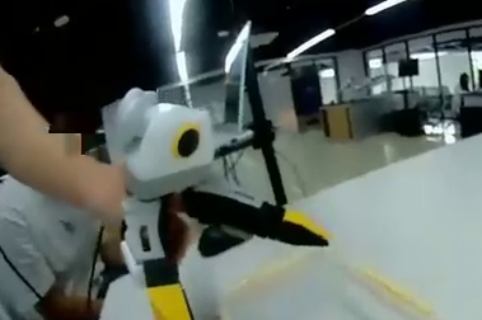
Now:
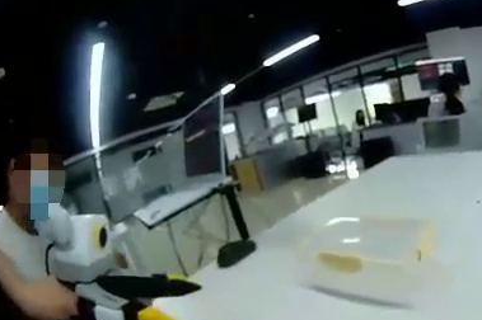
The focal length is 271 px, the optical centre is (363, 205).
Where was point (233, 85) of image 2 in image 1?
[332, 31]
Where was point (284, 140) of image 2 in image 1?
[382, 92]
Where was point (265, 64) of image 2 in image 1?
[366, 12]
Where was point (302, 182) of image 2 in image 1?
[394, 137]
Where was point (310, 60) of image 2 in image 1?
[415, 14]
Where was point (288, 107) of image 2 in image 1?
[390, 59]
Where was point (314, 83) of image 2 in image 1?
[420, 39]
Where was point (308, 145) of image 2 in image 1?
[406, 100]
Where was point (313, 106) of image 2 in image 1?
[415, 62]
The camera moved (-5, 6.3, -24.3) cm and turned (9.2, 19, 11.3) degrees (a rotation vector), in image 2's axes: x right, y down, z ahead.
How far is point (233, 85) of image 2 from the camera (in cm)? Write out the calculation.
In image 1: (332, 31)
Lens distortion: too large to triangulate
Depth by eye ≈ 460.0 cm
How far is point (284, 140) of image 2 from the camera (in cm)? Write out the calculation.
In image 1: (382, 92)
Lens distortion: too large to triangulate
Depth by eye ≈ 504.0 cm
